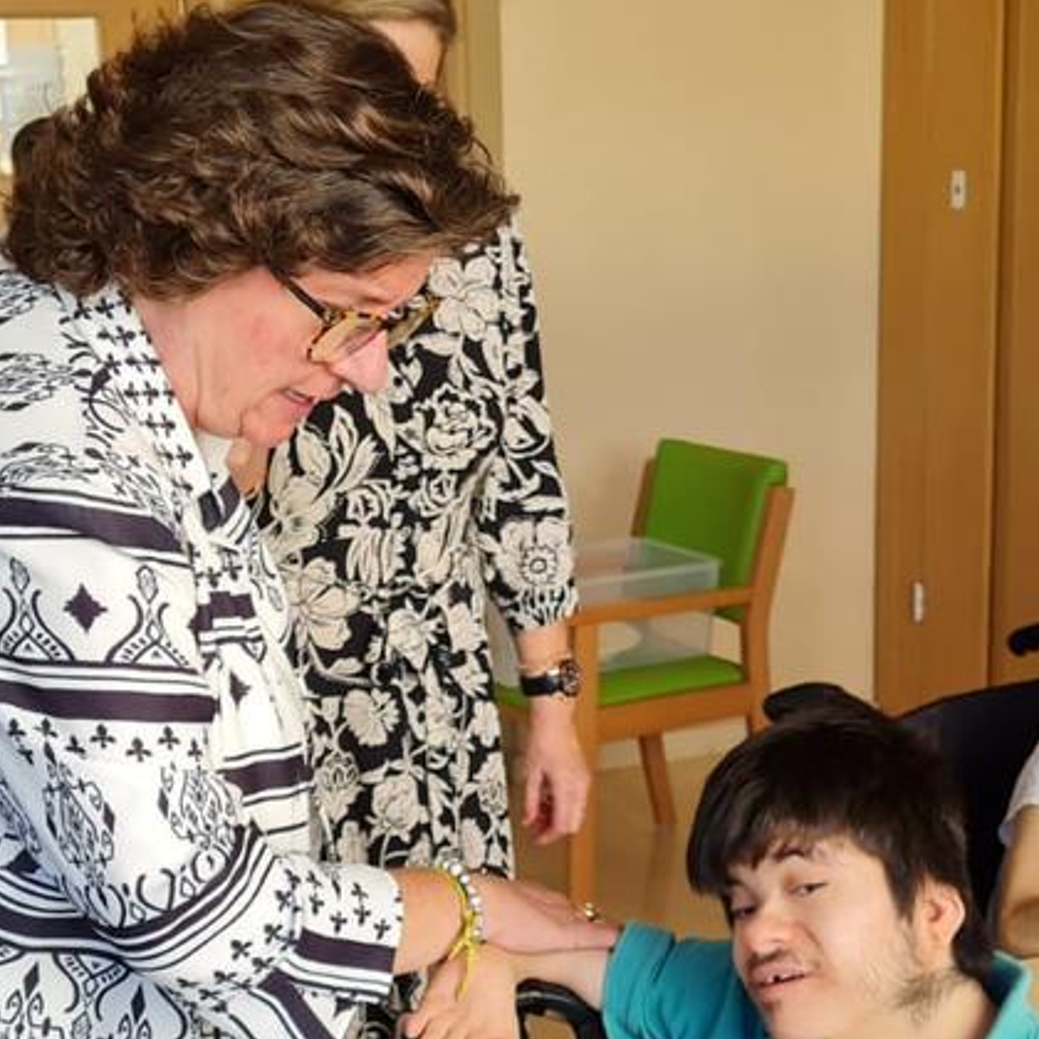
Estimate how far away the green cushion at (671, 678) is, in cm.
451.6
